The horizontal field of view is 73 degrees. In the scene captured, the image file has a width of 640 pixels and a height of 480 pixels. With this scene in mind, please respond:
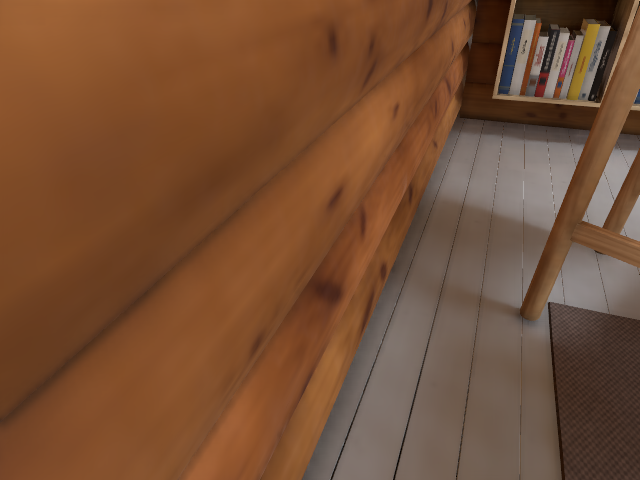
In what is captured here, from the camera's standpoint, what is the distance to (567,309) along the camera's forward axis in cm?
90.8

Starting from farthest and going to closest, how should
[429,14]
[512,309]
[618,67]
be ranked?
[512,309] → [429,14] → [618,67]

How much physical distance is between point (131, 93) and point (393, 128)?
550mm

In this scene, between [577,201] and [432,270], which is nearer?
[577,201]

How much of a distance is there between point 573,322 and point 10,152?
0.97m

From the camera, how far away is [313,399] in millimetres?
584

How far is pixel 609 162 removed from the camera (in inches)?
60.77

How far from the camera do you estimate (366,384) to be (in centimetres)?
76.9

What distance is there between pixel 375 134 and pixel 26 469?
1.702 ft

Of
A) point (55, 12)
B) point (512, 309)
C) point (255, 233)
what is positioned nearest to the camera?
point (55, 12)

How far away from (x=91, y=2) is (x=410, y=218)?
0.96 m

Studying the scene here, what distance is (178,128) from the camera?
0.21 meters

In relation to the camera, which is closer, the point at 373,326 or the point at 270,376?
the point at 270,376

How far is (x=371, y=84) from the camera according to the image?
0.57 metres

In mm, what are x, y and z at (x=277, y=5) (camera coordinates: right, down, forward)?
(-29, -160, 297)

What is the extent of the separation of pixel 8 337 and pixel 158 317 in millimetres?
96

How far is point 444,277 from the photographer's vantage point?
1019 mm

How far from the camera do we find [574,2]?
5.242 feet

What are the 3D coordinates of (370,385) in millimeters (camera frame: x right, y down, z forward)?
(88, 255, 762)

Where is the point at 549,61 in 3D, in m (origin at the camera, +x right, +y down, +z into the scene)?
(0.794, -0.617, 1.505)

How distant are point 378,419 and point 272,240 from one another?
18.69 inches

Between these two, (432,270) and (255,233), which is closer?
(255,233)

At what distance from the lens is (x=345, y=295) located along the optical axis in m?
0.60
